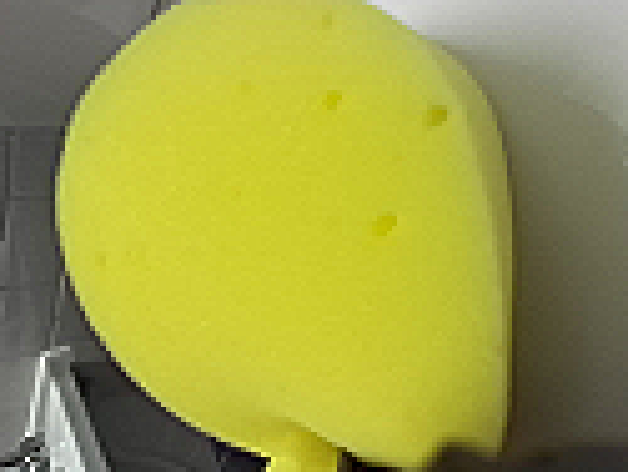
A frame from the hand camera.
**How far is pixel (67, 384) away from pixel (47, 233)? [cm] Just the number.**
28.2

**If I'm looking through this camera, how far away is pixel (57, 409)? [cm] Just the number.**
73.4

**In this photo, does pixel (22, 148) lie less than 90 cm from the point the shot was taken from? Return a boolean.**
true

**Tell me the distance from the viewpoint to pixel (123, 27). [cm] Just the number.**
34.7

